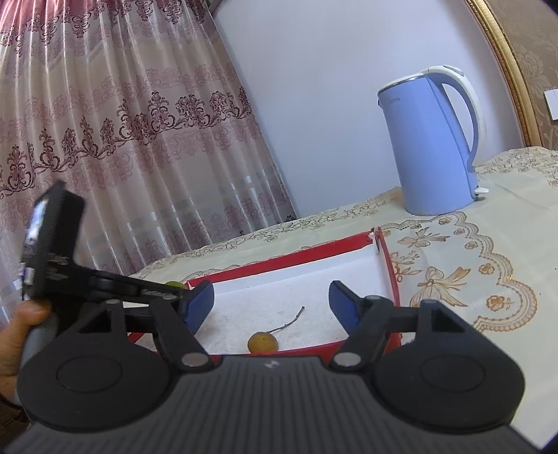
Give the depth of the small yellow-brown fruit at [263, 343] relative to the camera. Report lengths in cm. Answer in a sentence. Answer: The camera is separated from the small yellow-brown fruit at [263, 343] by 21.2cm.
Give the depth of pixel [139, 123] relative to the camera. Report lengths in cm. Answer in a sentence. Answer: The camera is separated from pixel [139, 123] by 107.8cm.
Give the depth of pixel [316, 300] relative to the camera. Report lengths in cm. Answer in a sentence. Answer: The camera is separated from pixel [316, 300] by 28.2cm.
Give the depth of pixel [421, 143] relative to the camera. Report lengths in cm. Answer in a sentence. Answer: The camera is separated from pixel [421, 143] by 34.8cm.
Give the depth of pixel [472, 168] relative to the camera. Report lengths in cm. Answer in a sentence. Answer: The camera is separated from pixel [472, 168] by 31.4cm.
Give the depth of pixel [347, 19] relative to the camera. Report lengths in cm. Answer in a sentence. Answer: The camera is separated from pixel [347, 19] by 81.7cm.
